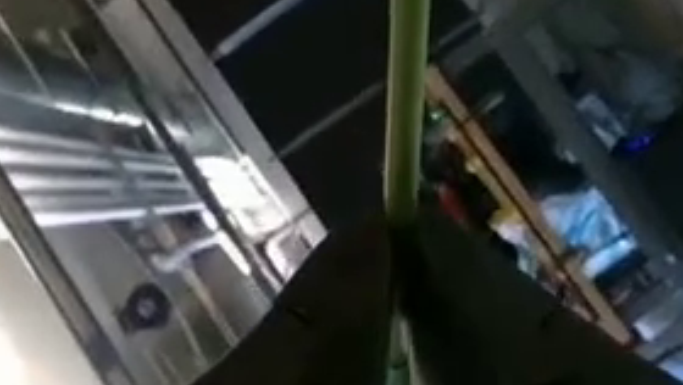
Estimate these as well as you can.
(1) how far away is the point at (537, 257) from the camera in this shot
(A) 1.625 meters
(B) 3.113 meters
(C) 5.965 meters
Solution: (B) 3.113 meters
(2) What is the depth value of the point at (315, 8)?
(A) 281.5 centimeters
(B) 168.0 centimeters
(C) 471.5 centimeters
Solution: (C) 471.5 centimeters
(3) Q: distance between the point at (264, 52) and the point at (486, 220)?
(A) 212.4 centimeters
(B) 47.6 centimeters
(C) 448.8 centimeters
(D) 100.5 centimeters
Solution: (A) 212.4 centimeters
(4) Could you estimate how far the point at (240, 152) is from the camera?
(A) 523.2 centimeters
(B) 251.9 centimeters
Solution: (A) 523.2 centimeters
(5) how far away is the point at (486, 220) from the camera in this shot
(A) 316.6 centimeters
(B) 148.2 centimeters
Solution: (A) 316.6 centimeters
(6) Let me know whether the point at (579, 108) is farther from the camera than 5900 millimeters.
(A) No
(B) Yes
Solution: (A) No
